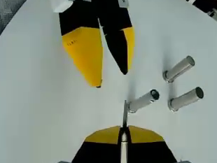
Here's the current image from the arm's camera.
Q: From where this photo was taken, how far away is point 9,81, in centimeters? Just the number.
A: 17.5
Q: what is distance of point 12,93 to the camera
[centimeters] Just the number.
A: 17.1
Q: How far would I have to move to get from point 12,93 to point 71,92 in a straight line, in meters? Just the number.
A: 0.084
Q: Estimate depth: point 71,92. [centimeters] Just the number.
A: 20.0
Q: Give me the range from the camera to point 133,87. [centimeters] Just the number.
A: 23.4
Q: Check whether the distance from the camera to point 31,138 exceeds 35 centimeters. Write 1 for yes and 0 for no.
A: 0
